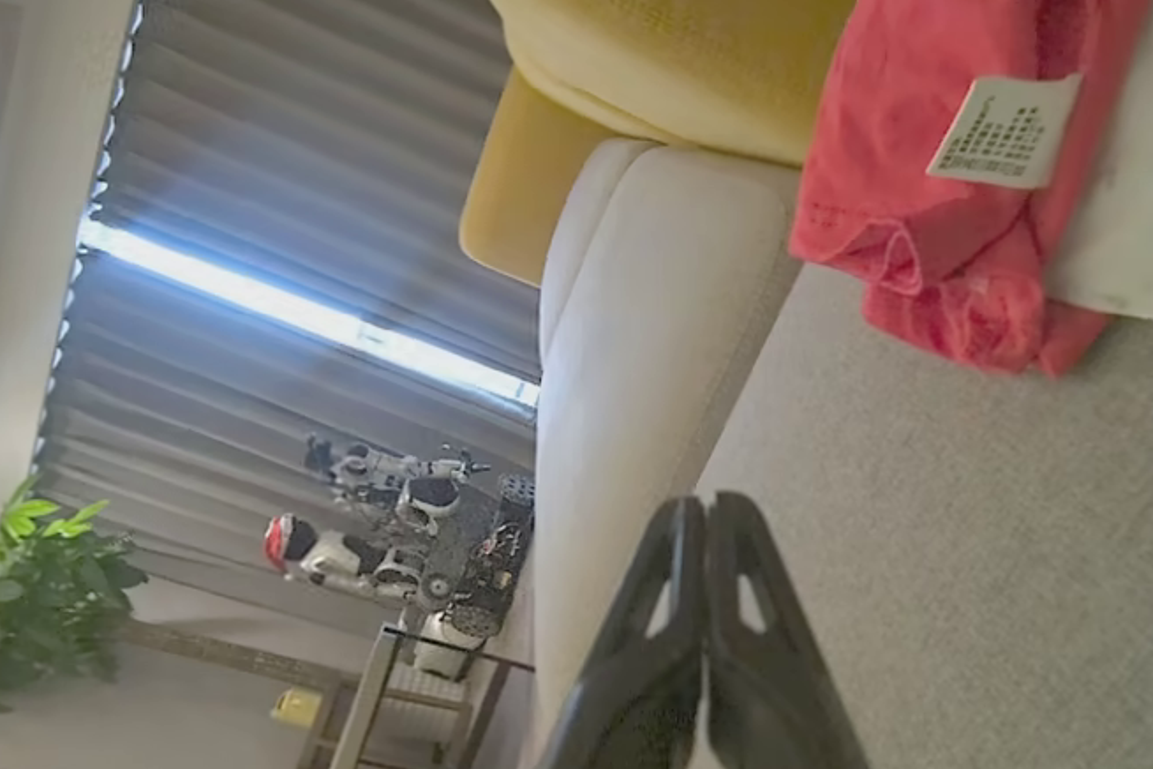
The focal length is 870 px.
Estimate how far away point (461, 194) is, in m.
3.641
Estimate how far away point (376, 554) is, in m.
3.824
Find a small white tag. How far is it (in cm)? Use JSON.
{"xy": [998, 149], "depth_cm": 19.3}
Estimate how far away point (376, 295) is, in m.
3.725
